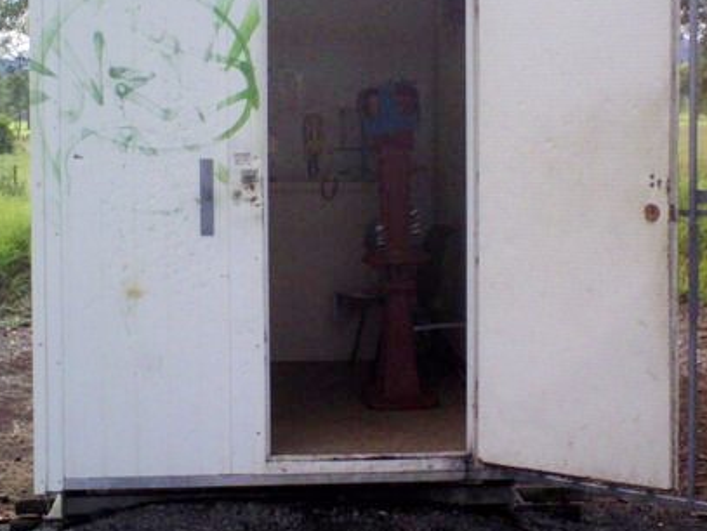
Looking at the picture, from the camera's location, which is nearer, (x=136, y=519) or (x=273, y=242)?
(x=136, y=519)

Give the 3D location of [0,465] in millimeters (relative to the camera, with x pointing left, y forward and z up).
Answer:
(1787, 6615, -1014)

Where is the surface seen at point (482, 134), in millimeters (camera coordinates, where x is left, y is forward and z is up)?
(-485, 4809, 495)

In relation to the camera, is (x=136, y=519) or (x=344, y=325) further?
(x=344, y=325)

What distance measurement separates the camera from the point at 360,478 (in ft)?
16.3

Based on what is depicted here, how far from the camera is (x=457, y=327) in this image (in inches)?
254

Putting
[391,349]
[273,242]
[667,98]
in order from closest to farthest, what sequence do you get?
[667,98], [391,349], [273,242]

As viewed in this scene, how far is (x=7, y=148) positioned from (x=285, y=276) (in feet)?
80.2

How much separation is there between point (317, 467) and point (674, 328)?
1.45 m

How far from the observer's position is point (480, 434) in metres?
4.90

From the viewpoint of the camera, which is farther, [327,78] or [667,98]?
[327,78]

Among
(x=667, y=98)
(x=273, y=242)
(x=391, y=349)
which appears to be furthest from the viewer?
(x=273, y=242)

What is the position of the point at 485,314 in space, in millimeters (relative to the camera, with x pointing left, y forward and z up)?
(-499, 4847, -186)

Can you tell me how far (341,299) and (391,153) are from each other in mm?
1315

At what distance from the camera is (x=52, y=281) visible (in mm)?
4822

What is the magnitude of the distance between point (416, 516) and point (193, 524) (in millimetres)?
850

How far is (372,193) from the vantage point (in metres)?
7.42

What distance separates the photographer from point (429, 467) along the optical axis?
16.3ft

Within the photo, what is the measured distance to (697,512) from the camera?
508 cm

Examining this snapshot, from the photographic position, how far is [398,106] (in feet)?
22.1

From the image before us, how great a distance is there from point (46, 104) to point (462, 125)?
2641 millimetres

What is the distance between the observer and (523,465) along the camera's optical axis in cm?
482

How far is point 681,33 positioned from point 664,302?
965mm
